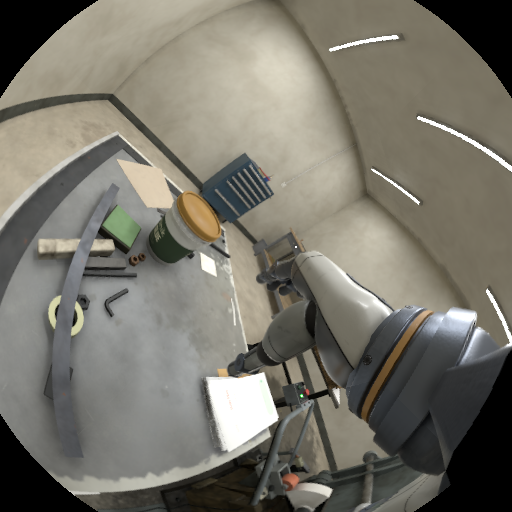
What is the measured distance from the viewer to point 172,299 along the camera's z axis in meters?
0.346

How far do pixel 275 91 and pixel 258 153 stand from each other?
1061 millimetres

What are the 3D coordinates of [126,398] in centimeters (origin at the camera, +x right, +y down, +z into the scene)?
(-17.8, 19.5, 14.7)

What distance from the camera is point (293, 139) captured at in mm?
2454

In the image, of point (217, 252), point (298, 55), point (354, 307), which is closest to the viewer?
point (354, 307)

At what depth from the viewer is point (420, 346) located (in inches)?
1.40

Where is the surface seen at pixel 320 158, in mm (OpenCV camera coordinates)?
(1146, -1732, 2760)

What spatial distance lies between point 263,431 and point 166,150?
3.073 m

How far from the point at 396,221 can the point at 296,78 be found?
308.1 cm

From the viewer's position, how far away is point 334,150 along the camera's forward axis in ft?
8.750

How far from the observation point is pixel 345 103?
1957 millimetres

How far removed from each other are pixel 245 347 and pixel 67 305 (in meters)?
0.448

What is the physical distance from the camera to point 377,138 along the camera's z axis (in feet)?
6.316

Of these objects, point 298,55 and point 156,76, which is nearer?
point 156,76

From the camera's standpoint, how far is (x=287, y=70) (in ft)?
5.217

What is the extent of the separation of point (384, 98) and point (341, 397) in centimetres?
405.7

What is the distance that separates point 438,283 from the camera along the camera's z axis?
181.3cm

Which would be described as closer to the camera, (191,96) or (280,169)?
(191,96)

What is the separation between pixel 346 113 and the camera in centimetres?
214.7

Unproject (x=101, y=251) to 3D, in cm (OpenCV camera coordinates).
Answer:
(-25.2, -0.7, 22.0)

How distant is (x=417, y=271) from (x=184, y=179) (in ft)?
13.205

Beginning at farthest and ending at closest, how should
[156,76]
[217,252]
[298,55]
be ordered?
[298,55] > [156,76] > [217,252]

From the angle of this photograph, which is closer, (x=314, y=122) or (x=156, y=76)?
(x=156, y=76)
